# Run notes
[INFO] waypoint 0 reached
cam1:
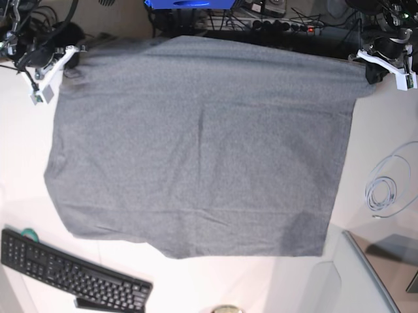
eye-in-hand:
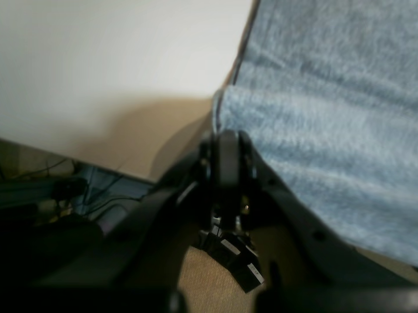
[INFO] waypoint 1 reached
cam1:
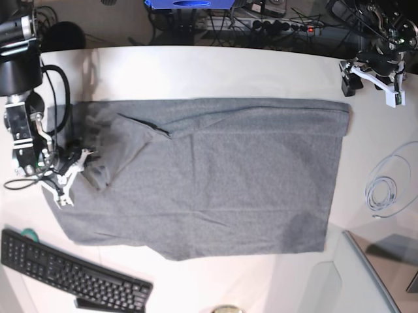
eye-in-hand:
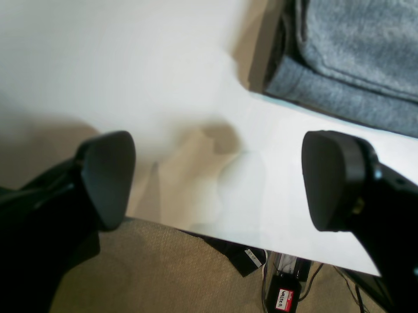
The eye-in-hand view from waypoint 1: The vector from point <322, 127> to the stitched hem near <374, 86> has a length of 3.8 centimetres.
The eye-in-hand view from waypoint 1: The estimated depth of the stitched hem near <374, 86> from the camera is 13.1 centimetres.
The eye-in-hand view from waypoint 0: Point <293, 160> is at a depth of 19.2 centimetres.
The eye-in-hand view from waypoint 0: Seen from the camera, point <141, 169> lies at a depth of 20.2 centimetres.
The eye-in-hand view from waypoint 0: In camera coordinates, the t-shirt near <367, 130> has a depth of 19.7 centimetres.
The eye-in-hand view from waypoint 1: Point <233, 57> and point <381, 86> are 8.9 centimetres apart.
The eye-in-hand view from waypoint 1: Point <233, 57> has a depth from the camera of 15.1 centimetres.
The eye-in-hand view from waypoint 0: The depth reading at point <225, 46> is 20.2 centimetres.
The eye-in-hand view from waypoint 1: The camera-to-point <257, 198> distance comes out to 15.9 centimetres.
